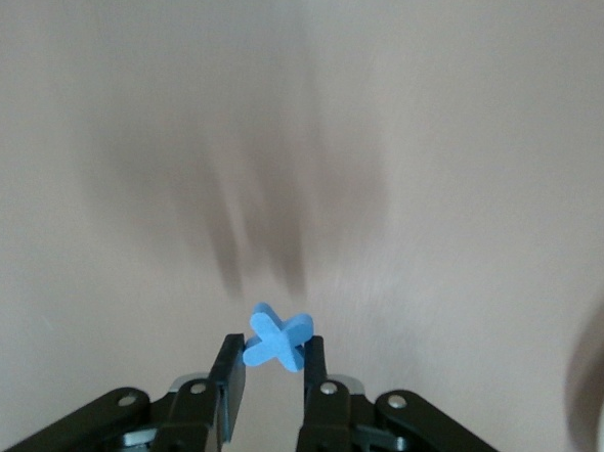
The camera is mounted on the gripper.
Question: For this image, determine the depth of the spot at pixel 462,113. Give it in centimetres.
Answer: 17.5 centimetres.

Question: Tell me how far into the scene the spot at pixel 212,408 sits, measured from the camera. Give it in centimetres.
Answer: 10.7 centimetres.

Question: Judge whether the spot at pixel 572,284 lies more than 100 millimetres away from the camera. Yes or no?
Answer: Yes.

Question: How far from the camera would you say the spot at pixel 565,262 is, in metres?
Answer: 0.192 metres.

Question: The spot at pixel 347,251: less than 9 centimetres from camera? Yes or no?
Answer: No.

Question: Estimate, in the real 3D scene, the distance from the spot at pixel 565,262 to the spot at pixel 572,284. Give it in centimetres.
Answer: 1.3 centimetres.

